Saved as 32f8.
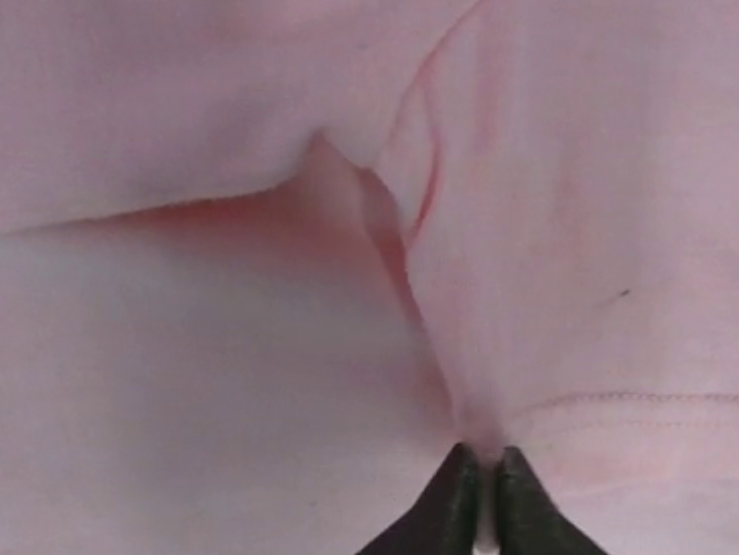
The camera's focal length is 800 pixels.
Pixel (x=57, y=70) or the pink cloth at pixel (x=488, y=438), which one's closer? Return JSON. {"estimate": "pixel (x=57, y=70)"}
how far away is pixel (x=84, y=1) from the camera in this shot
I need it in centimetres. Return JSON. {"estimate_cm": 11.3}
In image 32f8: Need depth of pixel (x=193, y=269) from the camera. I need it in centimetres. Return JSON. {"estimate_cm": 13.2}
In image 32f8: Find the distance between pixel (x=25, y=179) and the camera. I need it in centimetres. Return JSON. {"estimate_cm": 12.1}
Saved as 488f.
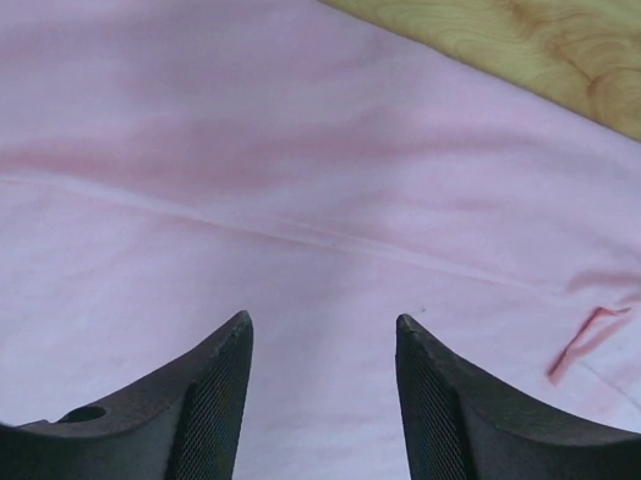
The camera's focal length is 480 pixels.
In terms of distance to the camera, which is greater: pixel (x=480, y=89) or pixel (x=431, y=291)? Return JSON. {"estimate": "pixel (x=431, y=291)"}
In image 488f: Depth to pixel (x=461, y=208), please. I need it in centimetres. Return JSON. {"estimate_cm": 24.7}
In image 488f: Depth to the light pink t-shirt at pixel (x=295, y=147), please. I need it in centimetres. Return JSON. {"estimate_cm": 21.0}
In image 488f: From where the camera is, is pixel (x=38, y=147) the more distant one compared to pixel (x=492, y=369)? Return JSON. {"estimate": false}
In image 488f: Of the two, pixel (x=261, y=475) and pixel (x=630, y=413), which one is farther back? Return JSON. {"estimate": "pixel (x=630, y=413)"}
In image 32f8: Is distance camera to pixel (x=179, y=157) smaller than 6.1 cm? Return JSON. {"estimate": false}
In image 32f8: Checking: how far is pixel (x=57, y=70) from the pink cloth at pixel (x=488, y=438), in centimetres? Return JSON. {"estimate_cm": 9.3}
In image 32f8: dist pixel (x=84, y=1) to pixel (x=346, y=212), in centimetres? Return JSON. {"estimate_cm": 4.6}
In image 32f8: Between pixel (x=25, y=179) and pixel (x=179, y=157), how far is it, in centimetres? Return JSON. {"estimate_cm": 2.1}
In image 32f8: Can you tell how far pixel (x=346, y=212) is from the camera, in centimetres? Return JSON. {"estimate_cm": 13.2}
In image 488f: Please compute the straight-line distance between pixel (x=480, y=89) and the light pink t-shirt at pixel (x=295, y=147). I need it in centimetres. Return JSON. {"estimate_cm": 9.1}
